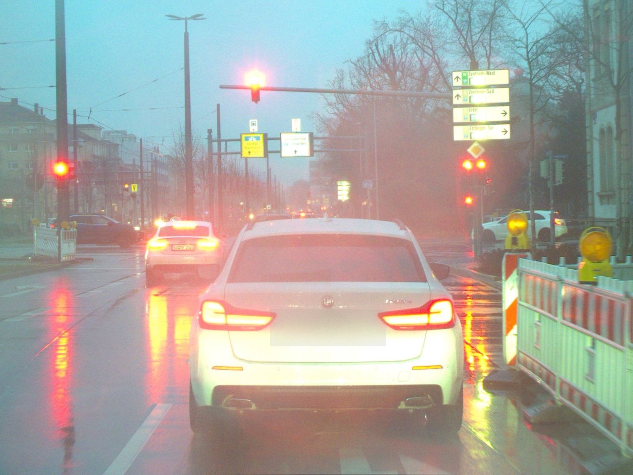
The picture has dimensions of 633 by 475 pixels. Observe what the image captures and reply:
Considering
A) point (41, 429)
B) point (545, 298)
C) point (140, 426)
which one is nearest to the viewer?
point (140, 426)

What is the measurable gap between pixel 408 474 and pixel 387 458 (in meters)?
0.17

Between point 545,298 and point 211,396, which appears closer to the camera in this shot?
point 211,396

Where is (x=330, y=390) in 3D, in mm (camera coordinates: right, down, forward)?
(80, 888, 7927)

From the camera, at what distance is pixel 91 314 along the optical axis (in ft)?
25.7

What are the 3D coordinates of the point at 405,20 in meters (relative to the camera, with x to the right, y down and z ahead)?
(2.76, -6.70, 42.14)

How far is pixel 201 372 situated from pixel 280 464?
2.32 feet

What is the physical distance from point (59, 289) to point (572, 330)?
3863 millimetres

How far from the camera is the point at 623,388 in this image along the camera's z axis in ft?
26.6

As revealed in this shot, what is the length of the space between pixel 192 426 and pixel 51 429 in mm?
1963

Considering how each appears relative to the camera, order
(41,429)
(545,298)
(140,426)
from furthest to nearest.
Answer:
1. (545,298)
2. (41,429)
3. (140,426)

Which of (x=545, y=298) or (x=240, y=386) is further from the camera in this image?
(x=545, y=298)

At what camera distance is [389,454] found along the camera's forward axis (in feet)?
26.2

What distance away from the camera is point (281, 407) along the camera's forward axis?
26.2 ft

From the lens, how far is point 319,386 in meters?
7.94

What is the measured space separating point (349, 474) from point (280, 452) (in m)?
0.42

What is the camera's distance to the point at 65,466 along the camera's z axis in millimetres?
8082

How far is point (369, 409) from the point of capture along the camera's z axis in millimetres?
7988

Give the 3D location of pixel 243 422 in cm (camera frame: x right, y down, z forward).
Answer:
(-43, 107, 793)

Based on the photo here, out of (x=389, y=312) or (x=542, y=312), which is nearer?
(x=389, y=312)

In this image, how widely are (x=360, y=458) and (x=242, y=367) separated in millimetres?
875

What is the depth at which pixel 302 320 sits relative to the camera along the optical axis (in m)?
8.01

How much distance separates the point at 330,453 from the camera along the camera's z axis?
26.2 feet
